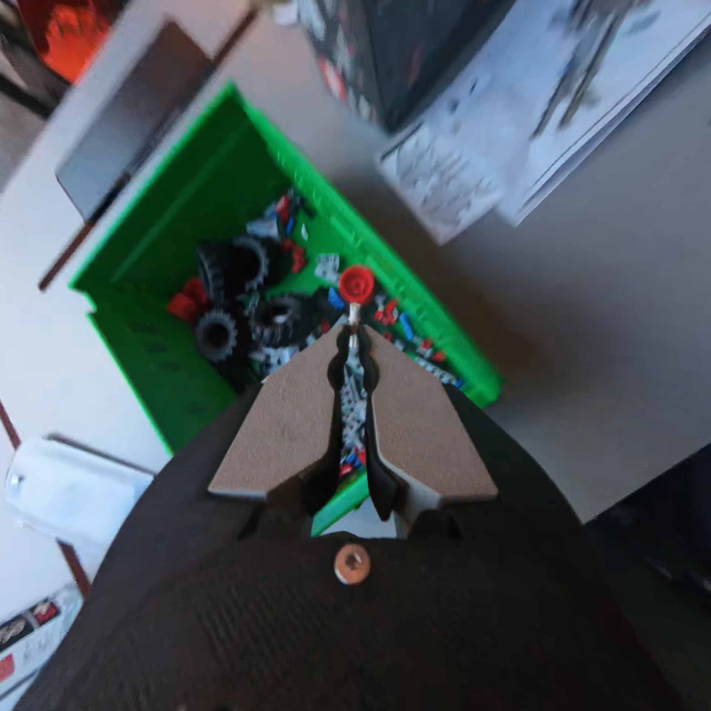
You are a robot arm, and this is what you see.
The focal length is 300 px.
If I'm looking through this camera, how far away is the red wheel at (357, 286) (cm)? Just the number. 26.9
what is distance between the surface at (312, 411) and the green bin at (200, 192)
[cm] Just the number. 26.3
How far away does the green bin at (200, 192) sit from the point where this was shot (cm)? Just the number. 25.8
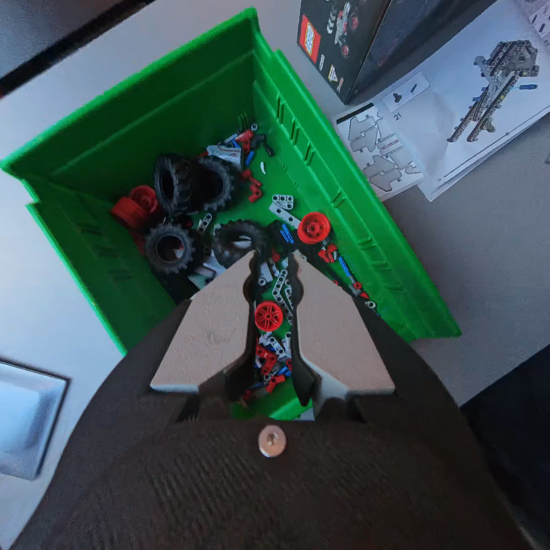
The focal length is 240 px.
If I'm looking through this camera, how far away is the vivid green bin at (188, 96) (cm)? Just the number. 19.6
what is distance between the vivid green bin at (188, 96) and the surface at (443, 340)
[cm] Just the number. 35.6
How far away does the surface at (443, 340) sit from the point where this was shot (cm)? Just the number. 27.2
